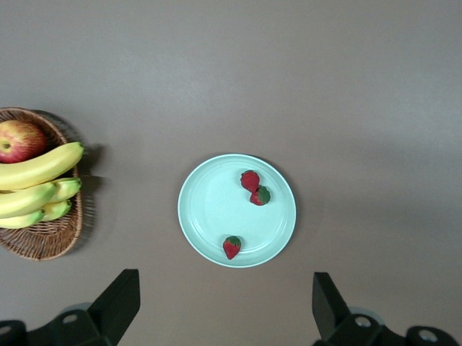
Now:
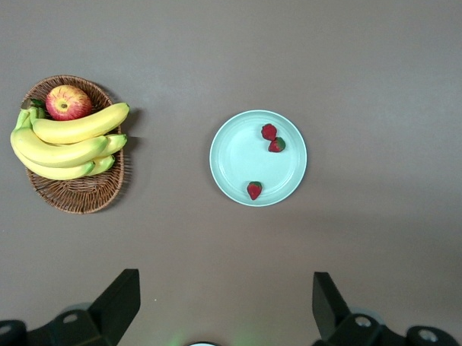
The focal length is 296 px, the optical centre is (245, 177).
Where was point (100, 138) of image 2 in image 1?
[46, 186]
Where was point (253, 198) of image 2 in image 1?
[229, 258]
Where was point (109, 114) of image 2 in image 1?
[56, 157]
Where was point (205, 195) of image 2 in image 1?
[177, 247]
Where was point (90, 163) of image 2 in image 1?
[37, 213]
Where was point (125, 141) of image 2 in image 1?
[78, 186]
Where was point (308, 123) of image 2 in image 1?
[301, 169]
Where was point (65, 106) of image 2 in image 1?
[9, 146]
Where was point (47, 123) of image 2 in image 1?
out of view
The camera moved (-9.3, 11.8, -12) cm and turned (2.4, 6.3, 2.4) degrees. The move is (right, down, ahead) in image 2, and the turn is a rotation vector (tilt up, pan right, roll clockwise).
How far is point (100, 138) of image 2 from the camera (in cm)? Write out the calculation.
In image 1: (46, 186)
Lens distortion: small
Corrected for the turn = (46, 186) rotated by (-2.4, -6.3, -2.4) degrees = (-5, 210)
Parallax in x = -5 - 100 = -105 px
Pixels from centre = -5 - 245 = -250 px
Depth = (focal length * move right - pixels from centre * move ahead) / parallax = (296 * (-9.3) - (-250) * (-12)) / (-105) = (-2752.8 - 3000) / (-105) = -5752.8 / (-105) = 54.8 cm
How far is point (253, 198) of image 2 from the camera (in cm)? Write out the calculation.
In image 1: (229, 258)
Lens distortion: small
Corrected for the turn = (229, 258) rotated by (-2.4, -6.3, -2.4) degrees = (199, 274)
Parallax in y = 274 - 198 = 76 px
Pixels from centre = 274 - 177 = 97 px
Depth = (focal length * move down - pixels from centre * move ahead) / parallax = (296 * 11.8 - 97 * (-12)) / 76 = (3492.8 - (-1164)) / 76 = 4656.8 / 76 = 61.3 cm
